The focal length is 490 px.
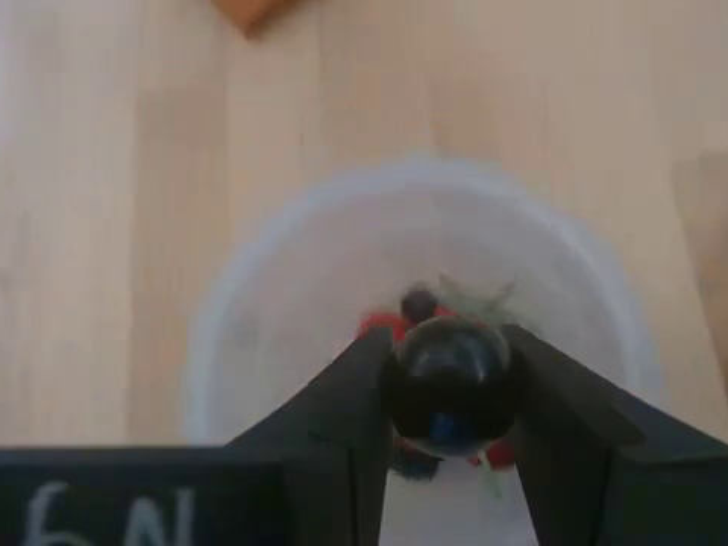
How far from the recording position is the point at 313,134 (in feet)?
0.74

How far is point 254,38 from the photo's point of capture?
0.24 meters

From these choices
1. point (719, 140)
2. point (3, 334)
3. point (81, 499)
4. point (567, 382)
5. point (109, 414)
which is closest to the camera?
point (81, 499)

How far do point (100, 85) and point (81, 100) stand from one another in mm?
12

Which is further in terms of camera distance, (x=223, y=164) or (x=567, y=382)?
(x=223, y=164)

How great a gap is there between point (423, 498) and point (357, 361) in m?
0.12

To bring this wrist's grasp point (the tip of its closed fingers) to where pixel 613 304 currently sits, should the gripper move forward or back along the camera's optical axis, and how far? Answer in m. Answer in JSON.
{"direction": "forward", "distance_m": 0.073}

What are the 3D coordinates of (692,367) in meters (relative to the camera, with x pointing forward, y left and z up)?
(0.170, -0.120, -0.035)

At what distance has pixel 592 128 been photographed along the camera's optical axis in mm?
198

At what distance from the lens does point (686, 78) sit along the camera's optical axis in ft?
0.64

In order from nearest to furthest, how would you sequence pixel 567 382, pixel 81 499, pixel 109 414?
pixel 81 499, pixel 567 382, pixel 109 414

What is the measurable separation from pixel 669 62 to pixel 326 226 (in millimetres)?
162

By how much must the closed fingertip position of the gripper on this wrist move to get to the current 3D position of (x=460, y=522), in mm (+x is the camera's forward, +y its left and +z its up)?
(67, -15, -72)

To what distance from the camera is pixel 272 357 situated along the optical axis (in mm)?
204

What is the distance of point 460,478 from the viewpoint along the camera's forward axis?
178 mm

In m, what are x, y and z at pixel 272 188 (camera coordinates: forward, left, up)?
(0.223, 0.040, 0.037)

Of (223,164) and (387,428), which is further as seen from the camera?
(223,164)

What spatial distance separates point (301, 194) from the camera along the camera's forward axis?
0.718 ft

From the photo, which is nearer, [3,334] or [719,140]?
[719,140]

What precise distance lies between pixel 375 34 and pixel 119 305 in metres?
0.17

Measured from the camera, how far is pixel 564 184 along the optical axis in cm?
19.5

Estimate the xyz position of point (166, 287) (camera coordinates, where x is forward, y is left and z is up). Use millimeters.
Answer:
(222, 85, -6)

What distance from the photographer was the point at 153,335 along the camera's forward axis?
0.714 ft

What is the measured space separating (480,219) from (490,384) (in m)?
0.13

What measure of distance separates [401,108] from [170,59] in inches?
4.75

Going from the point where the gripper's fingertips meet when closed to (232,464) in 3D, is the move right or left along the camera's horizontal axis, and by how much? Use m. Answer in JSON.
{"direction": "left", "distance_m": 0.029}

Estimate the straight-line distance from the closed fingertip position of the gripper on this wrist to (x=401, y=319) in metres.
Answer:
0.09
